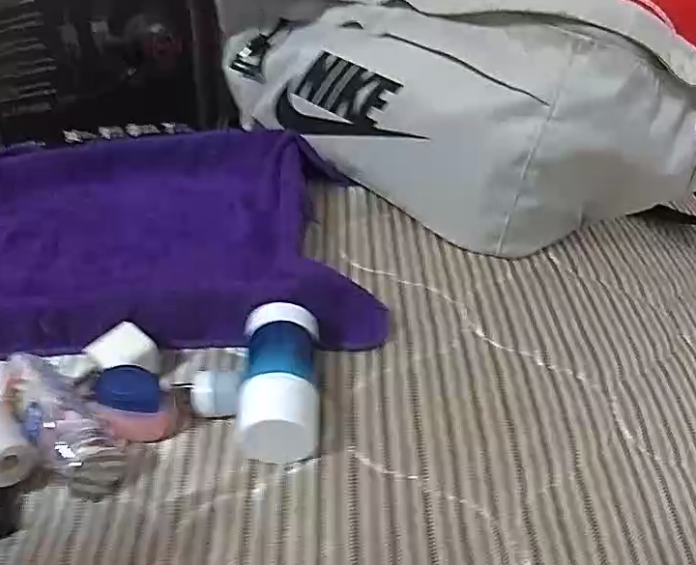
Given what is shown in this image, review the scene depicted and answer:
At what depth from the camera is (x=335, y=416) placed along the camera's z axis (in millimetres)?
288

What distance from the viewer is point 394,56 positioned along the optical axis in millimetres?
384

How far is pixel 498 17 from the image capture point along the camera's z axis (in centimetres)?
34.1

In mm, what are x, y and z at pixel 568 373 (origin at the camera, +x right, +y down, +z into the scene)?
(126, 47, 320)

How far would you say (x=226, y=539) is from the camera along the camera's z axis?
23.1cm

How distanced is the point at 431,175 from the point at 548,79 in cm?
10.3

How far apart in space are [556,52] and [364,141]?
0.490ft

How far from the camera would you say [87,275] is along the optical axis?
14.52 inches

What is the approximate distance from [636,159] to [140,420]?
1.043 ft

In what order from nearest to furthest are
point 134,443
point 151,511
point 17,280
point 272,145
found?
1. point 151,511
2. point 134,443
3. point 17,280
4. point 272,145

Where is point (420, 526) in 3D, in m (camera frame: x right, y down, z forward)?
(0.033, 0.104, 0.240)

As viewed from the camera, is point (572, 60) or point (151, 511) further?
point (572, 60)

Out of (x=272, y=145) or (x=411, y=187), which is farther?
(x=272, y=145)

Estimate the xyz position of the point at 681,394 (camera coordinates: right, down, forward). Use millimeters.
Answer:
(199, 56, 309)

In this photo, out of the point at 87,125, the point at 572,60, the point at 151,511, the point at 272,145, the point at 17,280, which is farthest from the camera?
the point at 87,125

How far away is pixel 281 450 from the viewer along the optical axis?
0.258 m

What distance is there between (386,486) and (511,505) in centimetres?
5.9

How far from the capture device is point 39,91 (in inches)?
19.23

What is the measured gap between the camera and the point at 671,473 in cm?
26.6

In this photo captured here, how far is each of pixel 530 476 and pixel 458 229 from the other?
0.185m

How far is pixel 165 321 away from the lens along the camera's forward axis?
12.13 inches

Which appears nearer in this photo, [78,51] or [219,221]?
[219,221]

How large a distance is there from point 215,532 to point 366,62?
1.039ft
